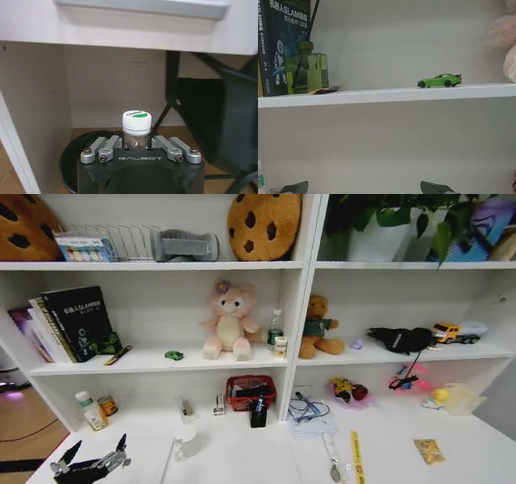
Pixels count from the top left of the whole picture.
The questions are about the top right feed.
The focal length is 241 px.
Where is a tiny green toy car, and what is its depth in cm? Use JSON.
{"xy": [439, 80], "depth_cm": 44.7}
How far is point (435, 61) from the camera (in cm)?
61.4
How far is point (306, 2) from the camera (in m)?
0.618
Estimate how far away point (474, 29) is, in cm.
58.3
